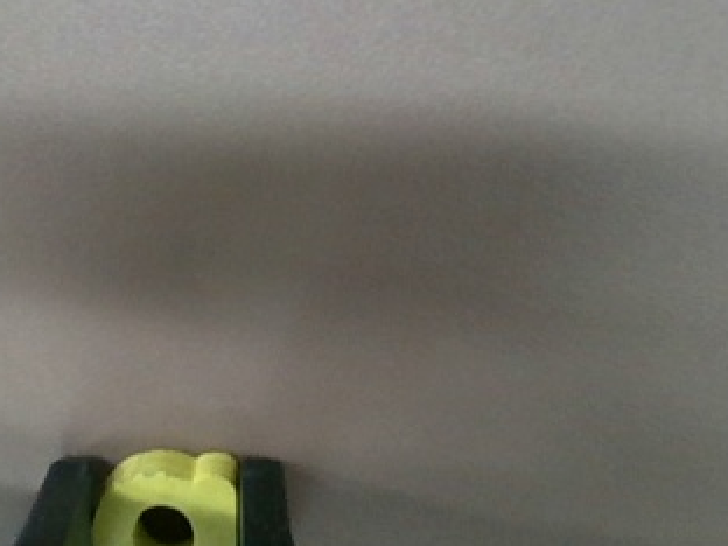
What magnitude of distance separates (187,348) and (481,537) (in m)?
0.062

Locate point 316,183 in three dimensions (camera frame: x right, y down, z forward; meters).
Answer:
(-0.008, -0.015, 0.146)

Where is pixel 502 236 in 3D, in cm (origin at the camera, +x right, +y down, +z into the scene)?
(2.2, -0.6, 15.2)

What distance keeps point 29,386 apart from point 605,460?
0.099 meters

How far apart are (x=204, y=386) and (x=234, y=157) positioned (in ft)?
0.131

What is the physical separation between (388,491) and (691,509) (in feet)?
0.170

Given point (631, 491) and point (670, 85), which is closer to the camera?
point (670, 85)

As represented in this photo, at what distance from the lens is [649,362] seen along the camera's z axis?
0.528 ft

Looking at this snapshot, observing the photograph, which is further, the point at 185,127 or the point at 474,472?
the point at 474,472

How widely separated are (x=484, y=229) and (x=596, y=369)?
3.1 cm

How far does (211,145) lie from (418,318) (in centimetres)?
4.5

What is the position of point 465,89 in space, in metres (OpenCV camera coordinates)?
(0.016, -0.029, 0.144)

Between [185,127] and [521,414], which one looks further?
[521,414]

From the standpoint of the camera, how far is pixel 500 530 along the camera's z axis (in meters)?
0.168

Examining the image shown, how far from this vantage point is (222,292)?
15.0 cm

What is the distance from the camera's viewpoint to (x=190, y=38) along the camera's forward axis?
0.451 feet

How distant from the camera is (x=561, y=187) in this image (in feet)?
0.493

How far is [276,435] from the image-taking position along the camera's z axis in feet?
0.522

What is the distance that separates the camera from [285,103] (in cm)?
14.2

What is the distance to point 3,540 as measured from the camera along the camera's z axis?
161 mm

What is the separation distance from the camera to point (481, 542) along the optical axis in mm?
169
